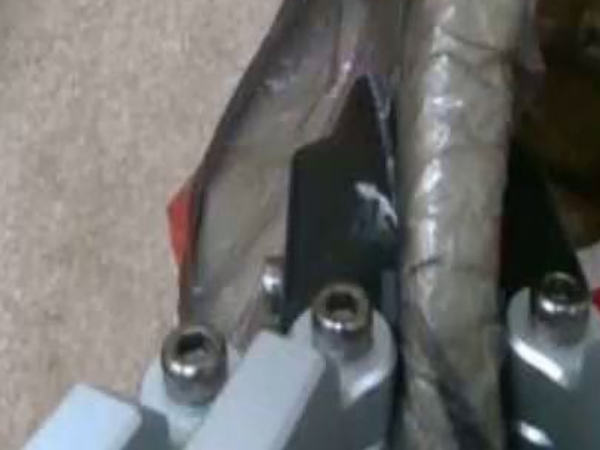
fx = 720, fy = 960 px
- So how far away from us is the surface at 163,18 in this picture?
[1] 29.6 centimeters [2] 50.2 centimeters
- [2] 50.2 centimeters
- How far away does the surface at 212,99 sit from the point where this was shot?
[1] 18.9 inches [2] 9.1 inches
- [1] 18.9 inches
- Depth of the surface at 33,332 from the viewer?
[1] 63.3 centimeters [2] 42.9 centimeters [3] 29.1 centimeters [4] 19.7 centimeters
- [2] 42.9 centimeters
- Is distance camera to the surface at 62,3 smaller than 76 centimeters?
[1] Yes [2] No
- [1] Yes
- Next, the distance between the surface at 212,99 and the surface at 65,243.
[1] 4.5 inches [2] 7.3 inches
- [1] 4.5 inches
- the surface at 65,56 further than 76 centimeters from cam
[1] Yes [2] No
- [2] No
